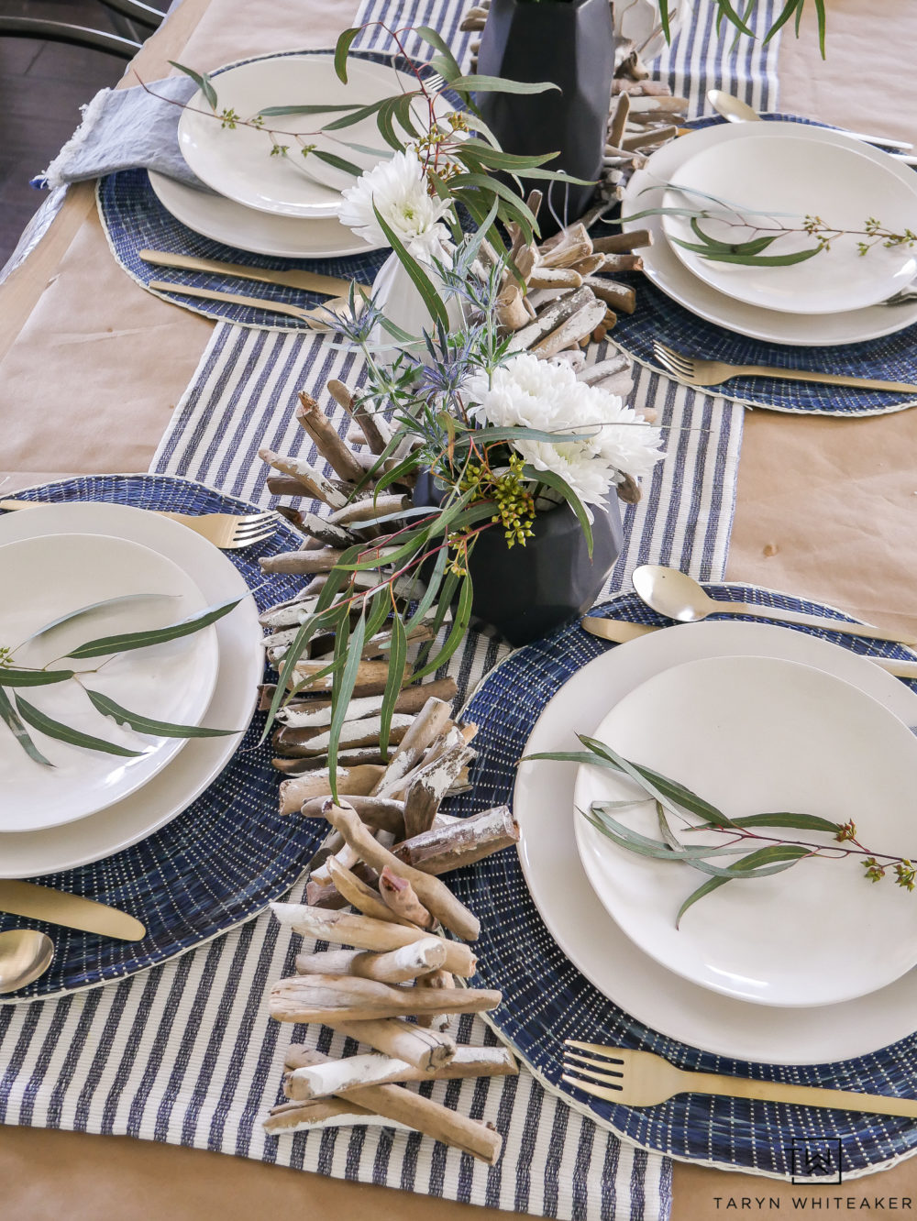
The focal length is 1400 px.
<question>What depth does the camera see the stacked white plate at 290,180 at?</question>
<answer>1100mm.</answer>
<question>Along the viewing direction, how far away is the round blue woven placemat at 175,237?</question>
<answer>1103mm.</answer>
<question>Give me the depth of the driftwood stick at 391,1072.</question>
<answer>732mm.</answer>
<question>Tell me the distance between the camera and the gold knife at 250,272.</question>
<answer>1074mm.</answer>
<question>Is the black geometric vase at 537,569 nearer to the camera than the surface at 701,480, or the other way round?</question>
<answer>The black geometric vase at 537,569.</answer>
